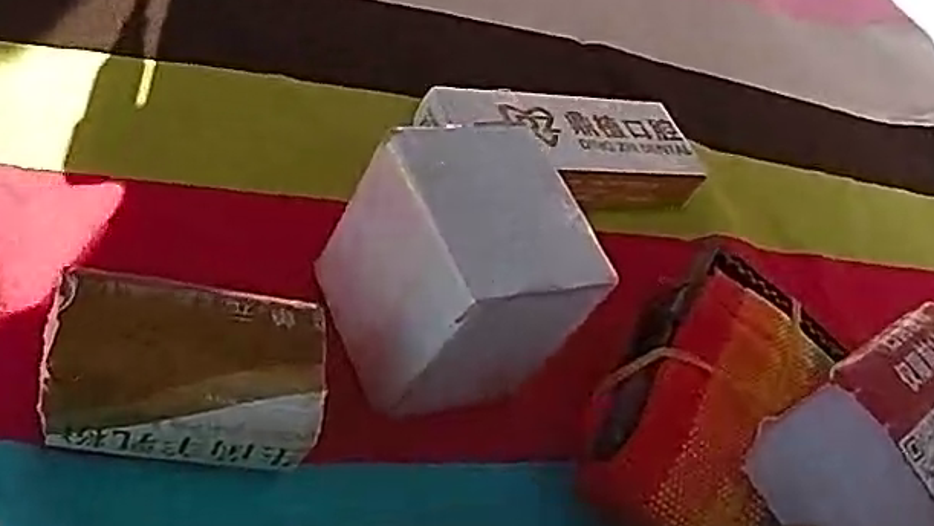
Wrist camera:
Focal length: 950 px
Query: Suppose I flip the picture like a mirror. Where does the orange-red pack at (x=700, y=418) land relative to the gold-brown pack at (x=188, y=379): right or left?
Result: Left
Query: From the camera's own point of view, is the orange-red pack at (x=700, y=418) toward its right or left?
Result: Right
